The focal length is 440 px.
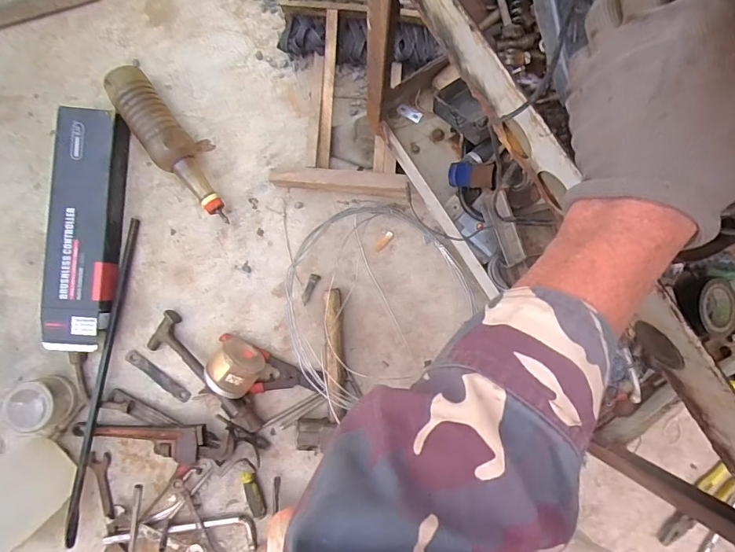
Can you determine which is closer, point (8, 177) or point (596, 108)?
point (596, 108)

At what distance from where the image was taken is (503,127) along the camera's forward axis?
1.238 ft

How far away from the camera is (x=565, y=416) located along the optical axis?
0.626ft

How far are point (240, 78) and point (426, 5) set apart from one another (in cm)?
54.1

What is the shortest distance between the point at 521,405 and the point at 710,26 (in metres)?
0.196

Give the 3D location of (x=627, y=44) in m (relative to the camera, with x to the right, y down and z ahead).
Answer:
(0.135, -0.120, 0.230)

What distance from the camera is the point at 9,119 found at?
0.757m

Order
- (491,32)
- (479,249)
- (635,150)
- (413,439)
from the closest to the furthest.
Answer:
(413,439) < (635,150) < (491,32) < (479,249)

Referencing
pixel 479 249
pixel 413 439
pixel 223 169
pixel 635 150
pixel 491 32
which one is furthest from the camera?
pixel 223 169

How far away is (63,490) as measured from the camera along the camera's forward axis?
2.485 feet

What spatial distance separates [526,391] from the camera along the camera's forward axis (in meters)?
0.190

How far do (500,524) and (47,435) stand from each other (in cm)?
81.0

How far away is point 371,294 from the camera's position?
31.97 inches

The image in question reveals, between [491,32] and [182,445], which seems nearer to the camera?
[491,32]

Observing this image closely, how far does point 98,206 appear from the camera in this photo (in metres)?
0.733

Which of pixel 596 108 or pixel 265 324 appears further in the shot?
pixel 265 324

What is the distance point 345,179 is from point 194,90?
0.327 meters

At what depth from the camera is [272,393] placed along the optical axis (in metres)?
0.798

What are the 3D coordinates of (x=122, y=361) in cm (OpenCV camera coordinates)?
(-42.4, 14.8, 76.7)

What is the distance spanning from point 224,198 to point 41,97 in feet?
1.160

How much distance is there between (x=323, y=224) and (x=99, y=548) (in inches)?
27.13

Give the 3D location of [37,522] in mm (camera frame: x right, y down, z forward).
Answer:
(-531, 396, 710)

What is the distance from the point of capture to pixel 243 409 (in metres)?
0.760
